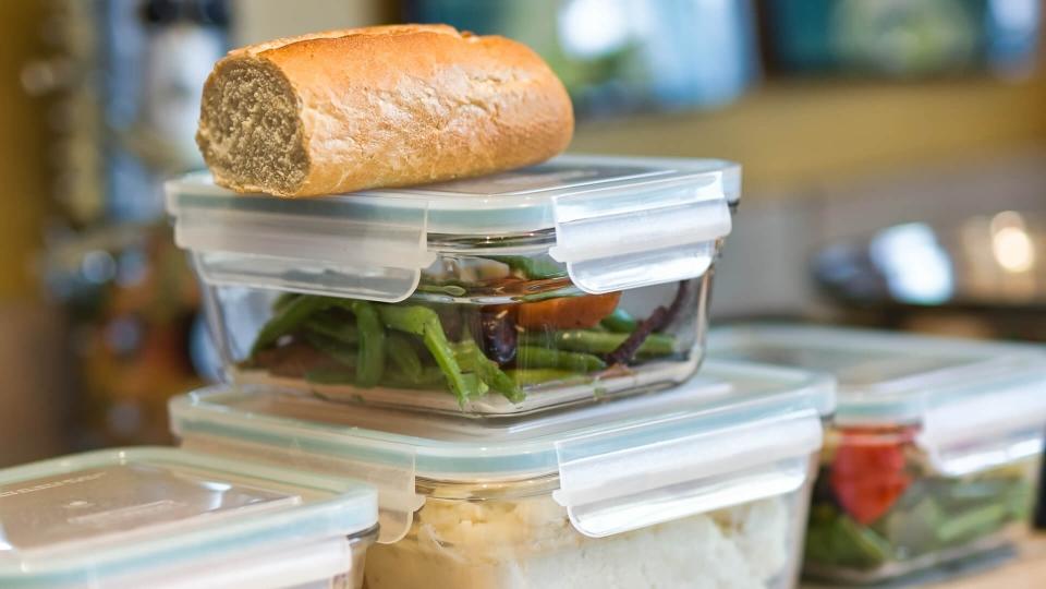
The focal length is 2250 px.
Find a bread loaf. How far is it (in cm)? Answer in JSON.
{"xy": [379, 110], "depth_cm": 70.5}
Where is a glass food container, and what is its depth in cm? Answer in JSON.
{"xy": [469, 283], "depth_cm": 69.8}
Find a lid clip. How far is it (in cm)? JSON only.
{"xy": [683, 469], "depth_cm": 73.1}
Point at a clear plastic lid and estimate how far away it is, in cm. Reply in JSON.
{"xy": [574, 444], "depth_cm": 70.3}
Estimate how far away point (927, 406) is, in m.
0.814
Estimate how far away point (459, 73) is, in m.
0.729
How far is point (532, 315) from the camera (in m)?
0.709
